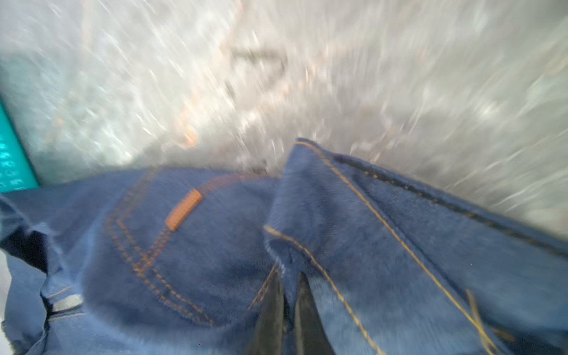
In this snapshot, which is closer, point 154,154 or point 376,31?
point 376,31

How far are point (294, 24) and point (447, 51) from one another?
0.274ft

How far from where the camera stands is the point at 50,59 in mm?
201

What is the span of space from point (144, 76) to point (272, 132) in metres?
0.12

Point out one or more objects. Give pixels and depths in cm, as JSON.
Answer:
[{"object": "waistband denim", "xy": [288, 277], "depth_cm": 9.4}]

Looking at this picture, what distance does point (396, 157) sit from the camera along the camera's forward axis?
0.388ft

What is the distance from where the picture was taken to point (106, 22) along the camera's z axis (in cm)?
16.7

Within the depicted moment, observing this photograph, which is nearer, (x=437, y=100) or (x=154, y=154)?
(x=437, y=100)

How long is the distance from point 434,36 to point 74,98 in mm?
307

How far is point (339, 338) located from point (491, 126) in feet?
0.45

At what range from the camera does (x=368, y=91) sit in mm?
115

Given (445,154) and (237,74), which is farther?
(237,74)

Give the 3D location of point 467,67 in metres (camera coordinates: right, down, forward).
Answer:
(0.091, -0.049, 0.099)

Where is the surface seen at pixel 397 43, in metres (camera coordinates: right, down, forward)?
(0.060, -0.065, 0.106)

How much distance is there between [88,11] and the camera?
0.17 metres

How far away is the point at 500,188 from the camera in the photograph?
0.10 meters

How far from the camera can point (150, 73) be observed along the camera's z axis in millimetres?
163

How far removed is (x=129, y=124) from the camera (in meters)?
0.18
